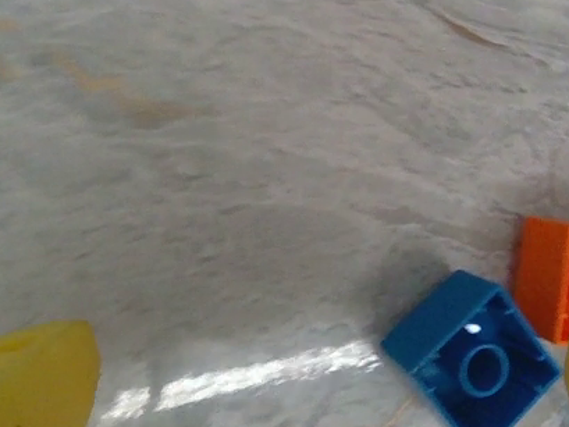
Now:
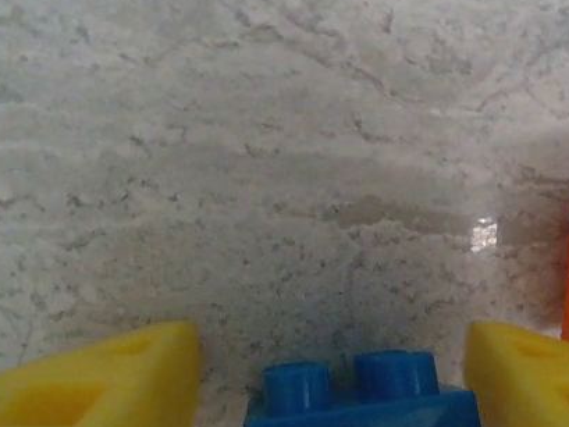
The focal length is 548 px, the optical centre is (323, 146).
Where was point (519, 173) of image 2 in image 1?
[491, 204]
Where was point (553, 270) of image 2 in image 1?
[507, 271]
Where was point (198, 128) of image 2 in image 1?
[313, 149]
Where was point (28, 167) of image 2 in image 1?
[209, 157]
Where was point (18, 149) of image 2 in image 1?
[206, 145]
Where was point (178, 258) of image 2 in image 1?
[287, 229]
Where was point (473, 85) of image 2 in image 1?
[469, 147]
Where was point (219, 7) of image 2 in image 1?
[336, 80]
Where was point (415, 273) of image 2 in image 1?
[426, 260]
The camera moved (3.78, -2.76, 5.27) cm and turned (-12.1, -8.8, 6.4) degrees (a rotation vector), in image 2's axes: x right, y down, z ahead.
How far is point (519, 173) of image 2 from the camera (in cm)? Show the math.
Match in image 1: (491, 204)
Lens distortion: small
With the camera's turn undone = (491, 204) rotated by (12.1, 8.8, -6.4) degrees = (589, 62)
Disparity in y = 62 - 173 = -111 px
Pixels from centre = 62 - 146 = -84 px
Depth = (focal length * move down - pixels from centre * move ahead) / disparity = (548 * (-2.76) - (-84) * 5.27) / (-111) = (-1512.48 - (-442.68)) / (-111) = -1069.8 / (-111) = 9.6 cm
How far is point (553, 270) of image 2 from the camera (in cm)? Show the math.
Match in image 1: (507, 271)
Lens distortion: small
With the camera's turn undone = (507, 271) rotated by (12.1, 8.8, -6.4) degrees = (608, 131)
Disparity in y = 131 - 270 = -139 px
Pixels from centre = 131 - 146 = -15 px
Depth = (focal length * move down - pixels from centre * move ahead) / disparity = (548 * (-2.76) - (-15) * 5.27) / (-139) = (-1512.48 - (-79.05)) / (-139) = -1433.43 / (-139) = 10.3 cm
